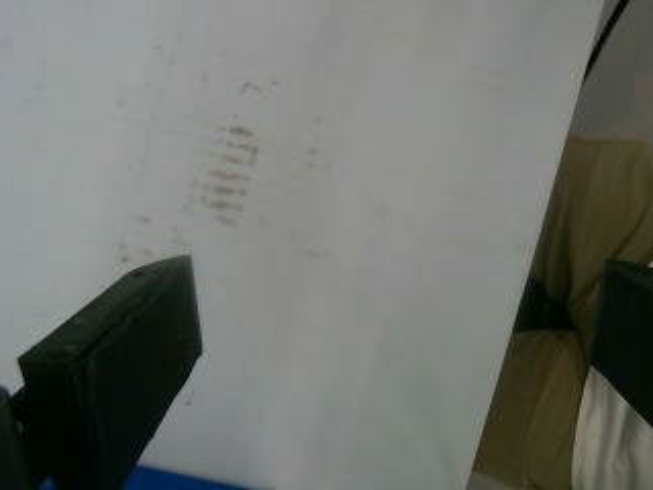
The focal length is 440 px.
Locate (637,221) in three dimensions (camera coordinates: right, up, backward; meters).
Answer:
(0.313, 0.024, -0.427)

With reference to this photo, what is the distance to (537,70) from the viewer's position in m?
0.33

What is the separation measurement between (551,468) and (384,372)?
0.23m

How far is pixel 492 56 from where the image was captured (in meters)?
0.33

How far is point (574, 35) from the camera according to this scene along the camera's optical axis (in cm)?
33.2

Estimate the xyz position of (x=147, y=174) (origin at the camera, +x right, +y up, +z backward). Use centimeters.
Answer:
(-12.9, 5.1, -32.8)

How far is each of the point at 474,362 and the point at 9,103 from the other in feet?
1.28

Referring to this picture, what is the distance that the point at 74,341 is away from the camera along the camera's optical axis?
0.07m

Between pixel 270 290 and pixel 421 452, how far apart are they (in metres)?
0.17

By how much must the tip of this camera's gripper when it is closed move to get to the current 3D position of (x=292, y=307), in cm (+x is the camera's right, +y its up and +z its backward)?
(-4.0, -3.9, -21.8)

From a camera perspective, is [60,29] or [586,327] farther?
[586,327]

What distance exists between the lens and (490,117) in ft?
1.09

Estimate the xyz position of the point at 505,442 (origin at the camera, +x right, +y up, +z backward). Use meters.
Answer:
(0.179, -0.198, -0.433)

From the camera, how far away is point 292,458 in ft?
1.09

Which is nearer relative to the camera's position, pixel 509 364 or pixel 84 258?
pixel 84 258

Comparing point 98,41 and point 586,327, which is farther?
point 586,327

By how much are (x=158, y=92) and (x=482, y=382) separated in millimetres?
326

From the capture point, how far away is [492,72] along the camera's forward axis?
33.1 cm

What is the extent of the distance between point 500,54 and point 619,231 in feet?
0.76

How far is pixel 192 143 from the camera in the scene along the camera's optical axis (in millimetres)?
328

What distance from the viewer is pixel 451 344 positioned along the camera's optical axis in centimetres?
33.4

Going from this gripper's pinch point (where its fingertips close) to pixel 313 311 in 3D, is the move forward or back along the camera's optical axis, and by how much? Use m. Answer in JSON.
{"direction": "forward", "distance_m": 0.218}

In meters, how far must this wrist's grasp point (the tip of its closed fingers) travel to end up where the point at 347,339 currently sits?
0.23

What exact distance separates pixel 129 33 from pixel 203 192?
127 millimetres

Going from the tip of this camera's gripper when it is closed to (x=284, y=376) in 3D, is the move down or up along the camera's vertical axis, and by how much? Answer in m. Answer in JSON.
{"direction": "down", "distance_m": 0.090}
